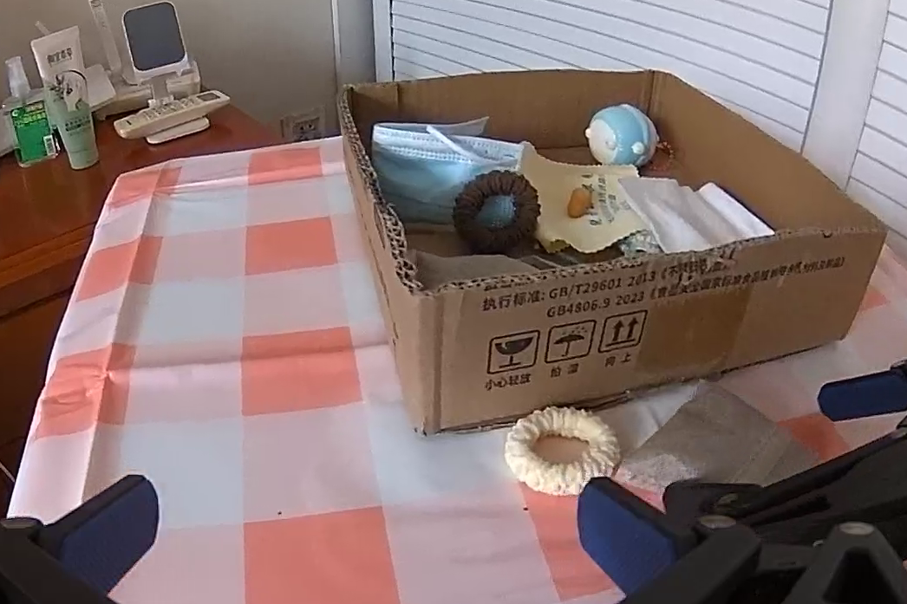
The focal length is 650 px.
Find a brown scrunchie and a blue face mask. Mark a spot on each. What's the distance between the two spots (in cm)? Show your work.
Brown scrunchie: at (484, 237), depth ≈ 33.3 cm
Blue face mask: at (426, 167), depth ≈ 34.3 cm
Gap in the image plane ≈ 4.9 cm
Depth gap = 34.3 − 33.3 = 1.0 cm
Total distance = √(gap in the image plane² + depth gap²) = √(4.9² + 1.0²) = 5.0 cm
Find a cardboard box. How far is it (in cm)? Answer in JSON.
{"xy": [484, 351], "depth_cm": 24.1}
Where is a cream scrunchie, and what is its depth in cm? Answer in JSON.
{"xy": [546, 476], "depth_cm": 23.8}
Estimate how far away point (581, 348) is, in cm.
25.0
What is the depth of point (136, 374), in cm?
30.6
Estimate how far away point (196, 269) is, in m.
0.379
